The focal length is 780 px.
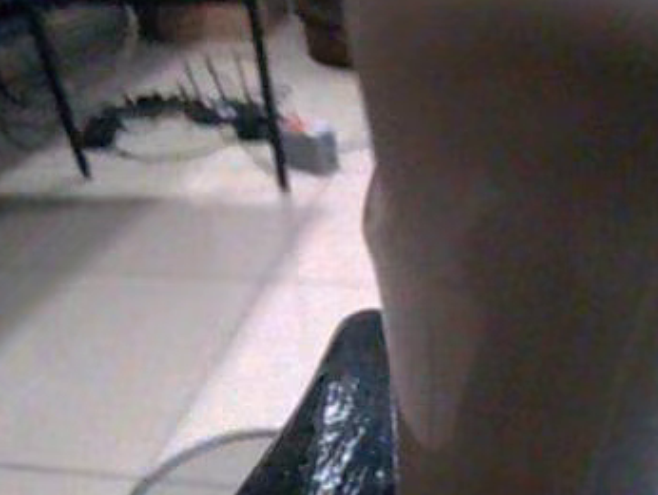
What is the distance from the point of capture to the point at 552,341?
0.179 ft

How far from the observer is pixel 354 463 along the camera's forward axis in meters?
0.063

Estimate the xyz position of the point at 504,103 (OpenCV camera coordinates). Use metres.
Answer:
(0.011, -0.009, 0.047)

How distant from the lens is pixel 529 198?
4.9 cm

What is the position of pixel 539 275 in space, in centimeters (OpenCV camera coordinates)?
(1.4, 0.2, 5.1)

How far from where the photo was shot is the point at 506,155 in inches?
1.91

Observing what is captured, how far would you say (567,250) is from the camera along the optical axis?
0.050 meters

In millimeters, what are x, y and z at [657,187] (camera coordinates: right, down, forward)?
(21, -4, 47)

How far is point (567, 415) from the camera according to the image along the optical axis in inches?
2.32

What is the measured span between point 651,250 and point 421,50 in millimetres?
20

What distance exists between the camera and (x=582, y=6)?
0.147ft

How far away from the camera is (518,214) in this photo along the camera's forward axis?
5.0cm

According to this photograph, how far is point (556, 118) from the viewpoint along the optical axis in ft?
0.152
